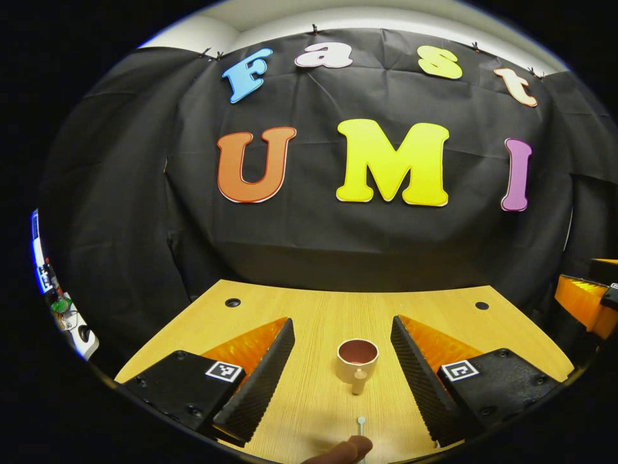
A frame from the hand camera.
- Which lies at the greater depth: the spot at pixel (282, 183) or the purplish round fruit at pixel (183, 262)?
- I can't tell, because I don't see any purplish round fruit.
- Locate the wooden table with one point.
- (323, 309)
